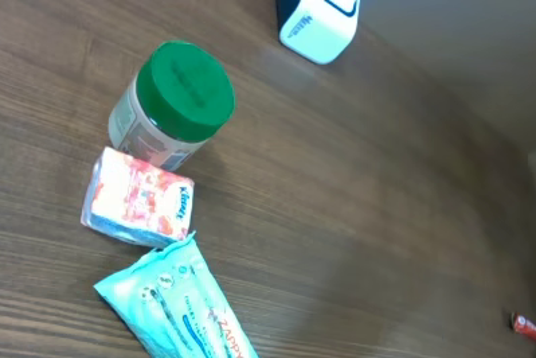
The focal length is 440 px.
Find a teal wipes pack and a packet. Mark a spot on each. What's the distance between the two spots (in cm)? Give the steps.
Teal wipes pack: pixel (164, 295), depth ≈ 29.2 cm
Packet: pixel (137, 207), depth ≈ 30.3 cm
Gap in the image plane ≈ 6.3 cm
Depth gap = 30.3 − 29.2 = 1.1 cm
Distance = √(gap in the image plane² + depth gap²) = √(6.3² + 1.1²) = 6.4 cm
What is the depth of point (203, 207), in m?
0.374
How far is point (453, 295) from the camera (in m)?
0.591
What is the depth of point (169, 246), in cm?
31.1
